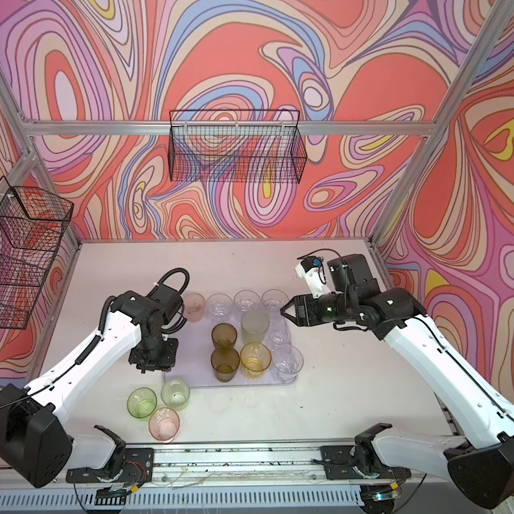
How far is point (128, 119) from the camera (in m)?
0.913
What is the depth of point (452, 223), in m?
0.868
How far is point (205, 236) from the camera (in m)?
1.272
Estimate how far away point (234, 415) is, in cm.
82.9
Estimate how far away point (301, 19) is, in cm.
75.5
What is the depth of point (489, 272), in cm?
75.0
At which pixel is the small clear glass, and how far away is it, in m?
(279, 336), 0.931 m
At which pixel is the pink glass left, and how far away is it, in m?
(164, 424), 0.810 m
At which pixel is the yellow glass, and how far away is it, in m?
(255, 358), 0.906 m
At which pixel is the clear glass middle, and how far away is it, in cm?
(219, 306), 99.3 cm
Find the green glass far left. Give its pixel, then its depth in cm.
(142, 402), 83.8 cm
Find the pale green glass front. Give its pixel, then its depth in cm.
(255, 324), 87.5 cm
